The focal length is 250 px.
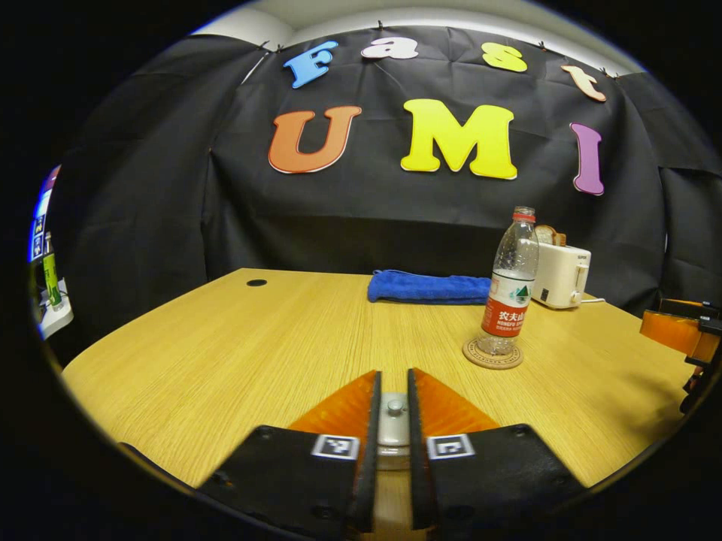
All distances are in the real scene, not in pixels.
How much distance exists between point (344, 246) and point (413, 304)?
0.970 feet

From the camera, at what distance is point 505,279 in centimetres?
24.7

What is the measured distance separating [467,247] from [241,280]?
2.037 ft

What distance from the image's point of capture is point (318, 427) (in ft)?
0.283

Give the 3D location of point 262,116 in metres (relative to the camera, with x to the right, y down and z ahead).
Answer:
(-0.388, -0.628, 0.645)

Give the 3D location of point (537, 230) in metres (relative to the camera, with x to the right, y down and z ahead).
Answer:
(0.436, -0.121, 0.477)

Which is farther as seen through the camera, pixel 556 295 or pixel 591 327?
pixel 556 295

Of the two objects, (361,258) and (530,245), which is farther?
(361,258)

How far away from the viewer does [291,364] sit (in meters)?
0.258

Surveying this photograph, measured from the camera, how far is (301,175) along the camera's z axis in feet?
2.178

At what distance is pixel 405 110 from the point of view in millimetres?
571

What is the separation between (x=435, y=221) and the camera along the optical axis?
603 millimetres

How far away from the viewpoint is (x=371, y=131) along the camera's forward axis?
608 millimetres

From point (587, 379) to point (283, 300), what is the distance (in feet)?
1.766

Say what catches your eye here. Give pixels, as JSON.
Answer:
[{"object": "lid", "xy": [393, 430]}]

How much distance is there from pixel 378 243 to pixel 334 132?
42.6cm

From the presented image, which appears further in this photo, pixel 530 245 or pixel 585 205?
pixel 585 205

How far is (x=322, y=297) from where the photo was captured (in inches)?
19.57
